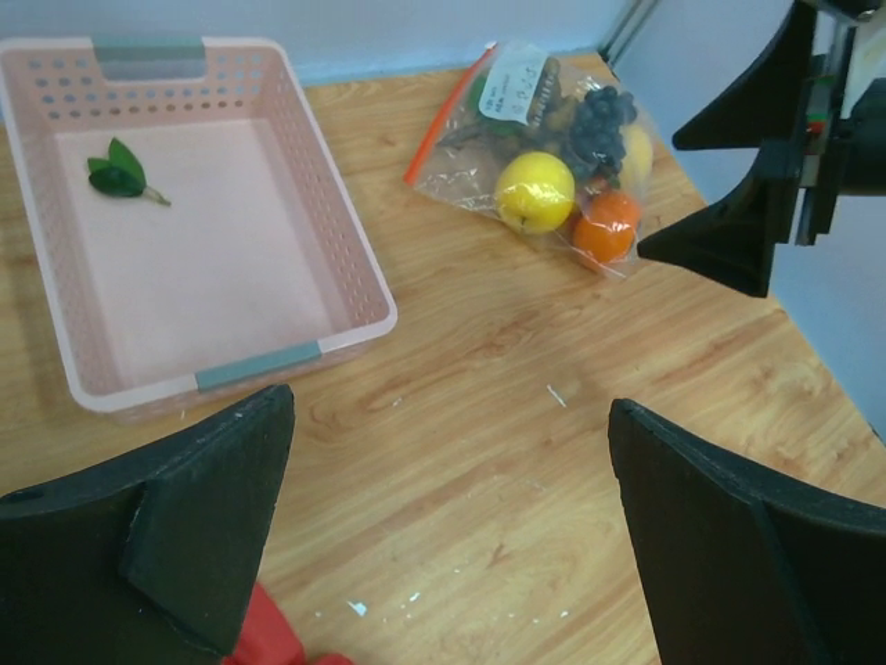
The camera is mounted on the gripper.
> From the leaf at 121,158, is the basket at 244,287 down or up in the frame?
Down
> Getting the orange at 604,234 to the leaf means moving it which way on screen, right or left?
Left
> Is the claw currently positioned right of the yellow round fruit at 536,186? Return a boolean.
False
